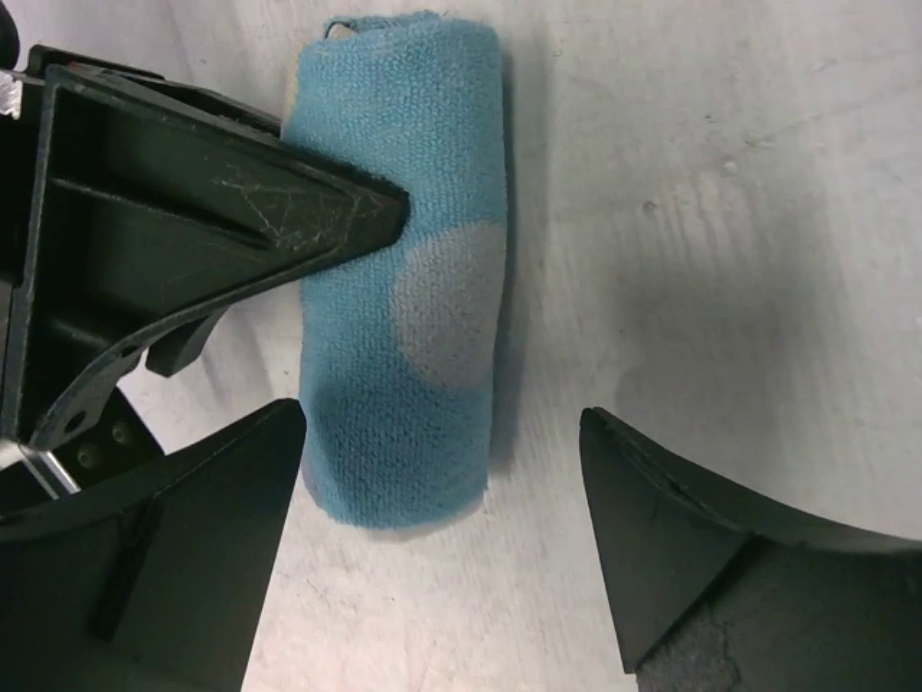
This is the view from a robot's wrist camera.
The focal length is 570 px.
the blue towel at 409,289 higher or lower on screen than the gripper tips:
higher
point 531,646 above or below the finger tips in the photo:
below
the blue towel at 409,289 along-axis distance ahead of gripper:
2 cm
